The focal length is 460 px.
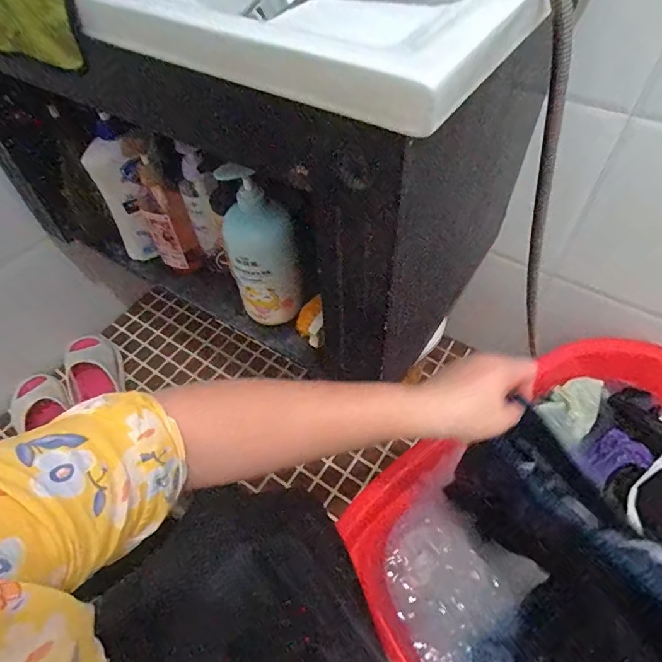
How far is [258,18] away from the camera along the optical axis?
0.387 m

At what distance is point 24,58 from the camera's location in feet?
1.436

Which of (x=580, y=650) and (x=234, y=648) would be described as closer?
(x=234, y=648)

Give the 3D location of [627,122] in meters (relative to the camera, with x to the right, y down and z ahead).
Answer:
(0.397, -0.280, 0.612)

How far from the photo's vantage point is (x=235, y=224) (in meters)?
0.605

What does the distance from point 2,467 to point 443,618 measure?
599mm

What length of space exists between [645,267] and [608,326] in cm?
13.2

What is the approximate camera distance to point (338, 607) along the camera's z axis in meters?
0.420

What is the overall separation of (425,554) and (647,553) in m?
0.377

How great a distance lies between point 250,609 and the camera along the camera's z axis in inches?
16.11

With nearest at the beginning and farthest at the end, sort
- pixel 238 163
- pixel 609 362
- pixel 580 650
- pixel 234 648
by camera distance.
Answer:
pixel 234 648, pixel 238 163, pixel 580 650, pixel 609 362

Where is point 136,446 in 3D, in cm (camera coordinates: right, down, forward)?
(-12.9, 7.7, 30.3)

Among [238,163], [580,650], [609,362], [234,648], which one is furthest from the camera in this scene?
[609,362]

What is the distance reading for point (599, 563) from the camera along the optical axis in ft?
1.968

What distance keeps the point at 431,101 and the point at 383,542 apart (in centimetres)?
60.5

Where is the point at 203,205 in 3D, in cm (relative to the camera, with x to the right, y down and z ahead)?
(-19.4, -19.1, 69.6)

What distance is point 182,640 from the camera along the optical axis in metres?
0.383

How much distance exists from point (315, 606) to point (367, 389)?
213 mm

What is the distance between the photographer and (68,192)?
0.822 m

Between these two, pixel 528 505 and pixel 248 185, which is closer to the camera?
pixel 248 185

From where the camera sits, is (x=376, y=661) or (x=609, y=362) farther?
(x=609, y=362)

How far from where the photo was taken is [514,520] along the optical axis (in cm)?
67.0

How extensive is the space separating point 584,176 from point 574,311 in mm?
273
